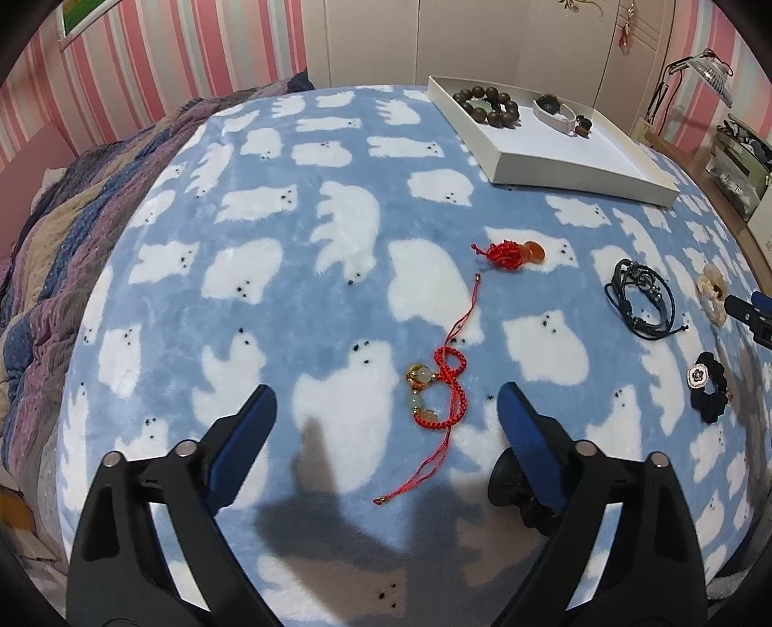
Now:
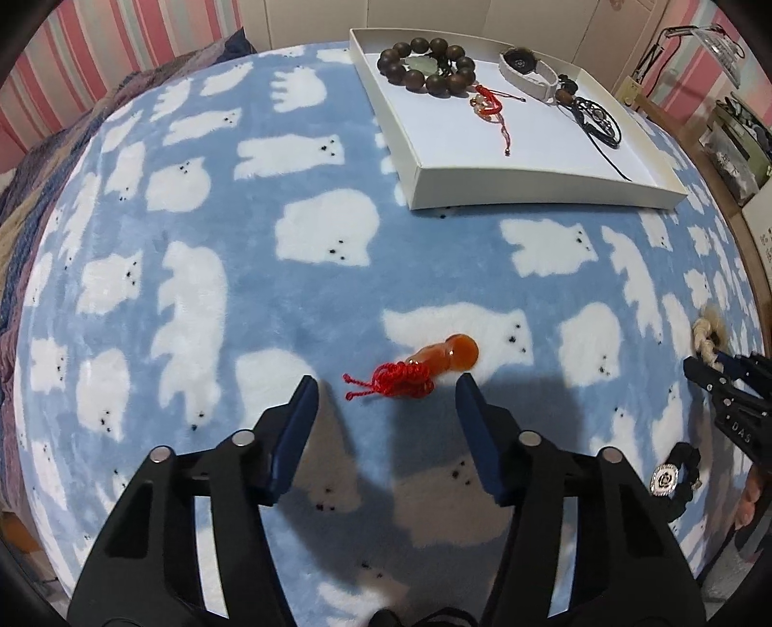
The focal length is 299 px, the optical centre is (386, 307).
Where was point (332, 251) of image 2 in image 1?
[447, 197]
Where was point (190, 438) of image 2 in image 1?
[345, 291]
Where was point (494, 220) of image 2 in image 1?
[542, 195]
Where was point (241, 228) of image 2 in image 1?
[383, 180]
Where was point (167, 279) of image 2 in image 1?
[325, 200]
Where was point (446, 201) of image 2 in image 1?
[513, 179]
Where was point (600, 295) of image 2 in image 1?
[616, 242]
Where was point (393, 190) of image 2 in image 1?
[479, 173]
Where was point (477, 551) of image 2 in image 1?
[571, 392]
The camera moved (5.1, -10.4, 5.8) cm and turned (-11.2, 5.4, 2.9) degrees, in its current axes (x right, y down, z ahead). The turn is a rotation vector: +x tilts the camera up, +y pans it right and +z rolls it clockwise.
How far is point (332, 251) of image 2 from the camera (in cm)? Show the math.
In image 1: (447, 197)
Lens distortion: too large to triangulate
Estimated depth ≈ 14.9 cm
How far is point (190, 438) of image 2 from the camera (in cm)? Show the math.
In image 1: (345, 291)
Lens distortion: too large to triangulate
Estimated depth ≈ 11.0 cm
